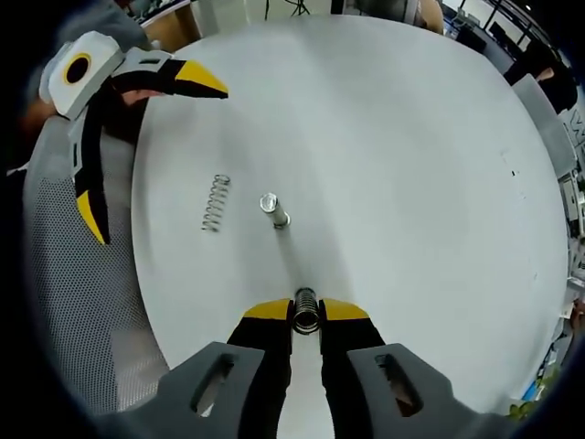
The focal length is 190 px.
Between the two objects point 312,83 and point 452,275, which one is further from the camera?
point 312,83

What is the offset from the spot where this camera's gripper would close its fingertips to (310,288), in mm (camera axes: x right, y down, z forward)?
(4, -2, 26)

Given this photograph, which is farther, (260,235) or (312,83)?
(312,83)

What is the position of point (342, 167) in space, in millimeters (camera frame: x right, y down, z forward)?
(40, -46, 176)

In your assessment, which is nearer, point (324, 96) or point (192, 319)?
point (192, 319)

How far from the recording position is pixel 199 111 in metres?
0.198

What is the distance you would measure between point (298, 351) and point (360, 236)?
11.6 cm

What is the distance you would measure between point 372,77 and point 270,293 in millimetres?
295

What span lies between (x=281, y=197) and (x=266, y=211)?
2.43 inches

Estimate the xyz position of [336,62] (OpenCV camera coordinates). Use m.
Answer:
(0.054, -0.226, 0.215)

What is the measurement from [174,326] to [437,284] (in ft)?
0.884

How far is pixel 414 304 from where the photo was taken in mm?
146

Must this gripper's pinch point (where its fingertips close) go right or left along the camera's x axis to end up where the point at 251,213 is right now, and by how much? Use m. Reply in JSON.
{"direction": "left", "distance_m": 0.046}

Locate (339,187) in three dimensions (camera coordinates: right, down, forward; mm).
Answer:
(36, -26, 171)

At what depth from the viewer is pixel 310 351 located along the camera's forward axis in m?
0.139

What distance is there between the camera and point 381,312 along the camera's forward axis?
0.478 ft

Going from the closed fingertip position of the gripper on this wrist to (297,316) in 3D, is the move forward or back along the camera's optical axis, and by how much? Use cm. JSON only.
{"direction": "back", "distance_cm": 2.8}

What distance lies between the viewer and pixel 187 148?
7.29 inches

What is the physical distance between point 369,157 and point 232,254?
0.520 feet

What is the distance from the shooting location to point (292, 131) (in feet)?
0.609

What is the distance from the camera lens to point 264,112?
192mm

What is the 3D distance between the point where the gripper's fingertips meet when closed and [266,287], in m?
0.042

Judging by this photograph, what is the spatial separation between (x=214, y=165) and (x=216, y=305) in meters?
0.136

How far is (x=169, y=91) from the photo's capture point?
0.105 meters

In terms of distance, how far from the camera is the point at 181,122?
19.6cm
